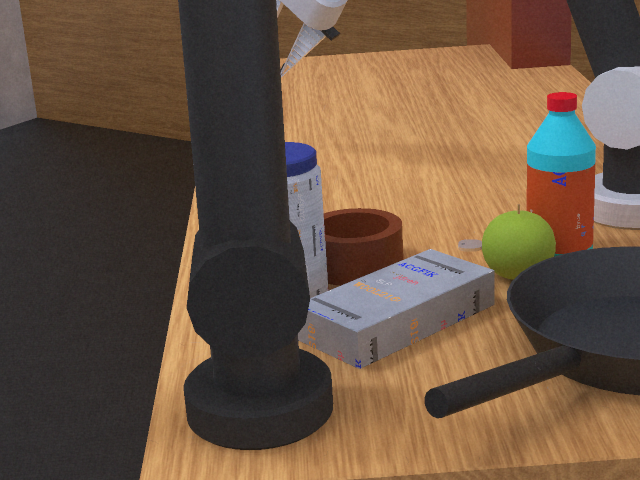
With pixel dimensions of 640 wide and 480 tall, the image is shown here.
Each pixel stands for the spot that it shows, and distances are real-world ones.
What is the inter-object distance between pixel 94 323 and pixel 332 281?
1.889 m

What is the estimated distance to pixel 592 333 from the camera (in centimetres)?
103.8

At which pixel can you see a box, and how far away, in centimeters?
(396, 307), 103.6 centimeters

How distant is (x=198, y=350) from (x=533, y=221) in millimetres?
357

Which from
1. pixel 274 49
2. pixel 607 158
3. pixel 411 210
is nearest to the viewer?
pixel 274 49

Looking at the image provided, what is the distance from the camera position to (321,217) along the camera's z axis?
1122mm

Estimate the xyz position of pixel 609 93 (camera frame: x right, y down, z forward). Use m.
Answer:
(0.315, -0.159, 1.243)

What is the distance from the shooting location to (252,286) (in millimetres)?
852

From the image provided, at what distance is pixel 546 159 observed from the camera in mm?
1157

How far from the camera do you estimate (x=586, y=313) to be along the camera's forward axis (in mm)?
1078

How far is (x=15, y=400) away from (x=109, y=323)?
1.360 feet

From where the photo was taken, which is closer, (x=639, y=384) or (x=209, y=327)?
(x=209, y=327)

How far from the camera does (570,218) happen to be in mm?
1173

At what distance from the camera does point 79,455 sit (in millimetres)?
2368

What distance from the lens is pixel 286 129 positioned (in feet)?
5.731

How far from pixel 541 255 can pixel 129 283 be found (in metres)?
2.203

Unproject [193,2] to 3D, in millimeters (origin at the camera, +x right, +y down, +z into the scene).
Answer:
(-88, -166, 797)

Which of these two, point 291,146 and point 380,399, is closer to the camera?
point 380,399
